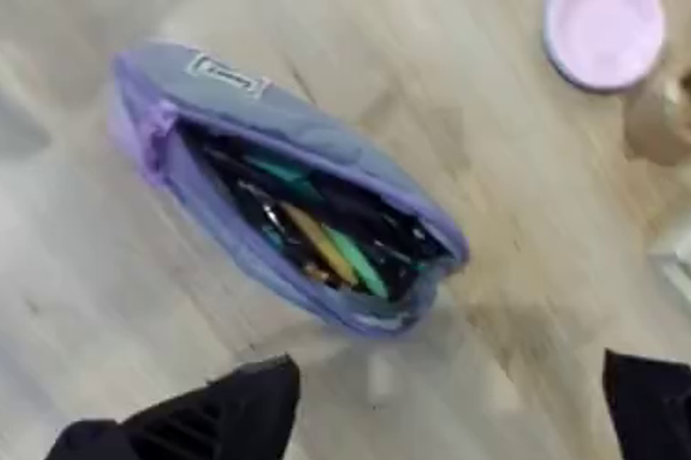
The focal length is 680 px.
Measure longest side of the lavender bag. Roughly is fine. 0.21 metres.
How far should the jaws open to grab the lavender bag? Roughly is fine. Approximately 0.09 metres.
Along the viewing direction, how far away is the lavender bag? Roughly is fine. I'd estimate 0.34 metres.
